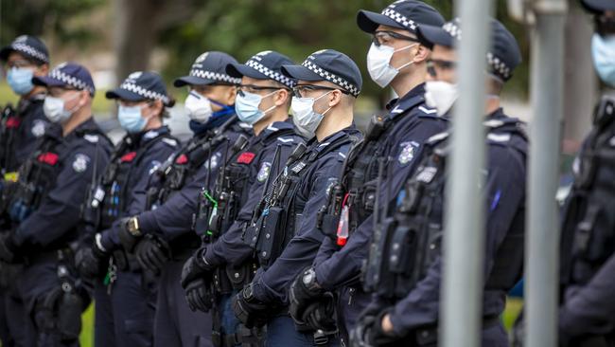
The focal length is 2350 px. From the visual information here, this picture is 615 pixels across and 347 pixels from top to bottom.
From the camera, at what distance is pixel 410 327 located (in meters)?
9.70

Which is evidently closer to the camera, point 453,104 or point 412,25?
point 453,104

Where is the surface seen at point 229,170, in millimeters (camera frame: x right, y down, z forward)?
(-510, -22, 15336)

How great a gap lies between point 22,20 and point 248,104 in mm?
32651

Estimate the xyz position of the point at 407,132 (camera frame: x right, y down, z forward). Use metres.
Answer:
(0.48, -0.20, 11.21)

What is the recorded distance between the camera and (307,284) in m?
12.0

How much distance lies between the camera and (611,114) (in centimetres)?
905

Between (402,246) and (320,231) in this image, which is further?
(320,231)

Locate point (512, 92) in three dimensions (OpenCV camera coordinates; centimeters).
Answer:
(463, -183, 5303)

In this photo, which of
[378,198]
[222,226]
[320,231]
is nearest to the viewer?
[378,198]

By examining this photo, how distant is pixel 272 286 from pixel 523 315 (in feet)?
13.9

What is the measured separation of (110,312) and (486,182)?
9.07m

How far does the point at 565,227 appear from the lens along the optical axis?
9180 mm

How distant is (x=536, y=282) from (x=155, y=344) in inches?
355

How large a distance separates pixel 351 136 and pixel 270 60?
2.29 meters

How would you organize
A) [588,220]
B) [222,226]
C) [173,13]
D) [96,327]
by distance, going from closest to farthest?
1. [588,220]
2. [222,226]
3. [96,327]
4. [173,13]

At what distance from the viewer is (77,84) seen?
757 inches

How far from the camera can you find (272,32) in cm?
5144

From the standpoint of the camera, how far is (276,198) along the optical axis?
541 inches

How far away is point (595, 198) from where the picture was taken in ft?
29.0

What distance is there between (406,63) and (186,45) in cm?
4026

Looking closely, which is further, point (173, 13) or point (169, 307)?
point (173, 13)

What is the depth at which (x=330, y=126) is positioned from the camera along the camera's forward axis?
13789mm
